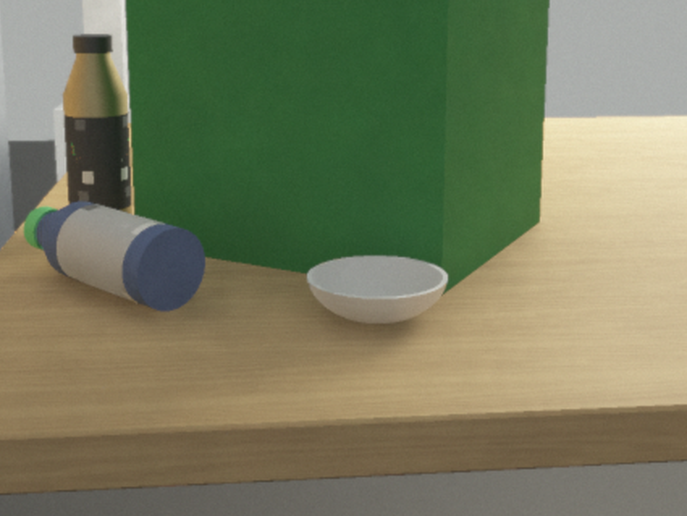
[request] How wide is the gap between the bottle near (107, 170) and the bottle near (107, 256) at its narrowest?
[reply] 74 millimeters
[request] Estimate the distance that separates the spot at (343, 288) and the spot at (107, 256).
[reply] 146 millimeters
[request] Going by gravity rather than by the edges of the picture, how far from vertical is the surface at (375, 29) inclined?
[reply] 0°
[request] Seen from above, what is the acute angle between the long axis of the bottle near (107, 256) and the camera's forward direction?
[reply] 47°
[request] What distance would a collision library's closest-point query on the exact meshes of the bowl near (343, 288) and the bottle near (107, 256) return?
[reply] 67 millimeters
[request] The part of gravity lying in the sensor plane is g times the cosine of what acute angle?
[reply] 17°
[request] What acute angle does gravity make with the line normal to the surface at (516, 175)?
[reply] 90°
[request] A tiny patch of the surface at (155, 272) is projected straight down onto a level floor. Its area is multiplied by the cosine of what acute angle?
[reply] 90°
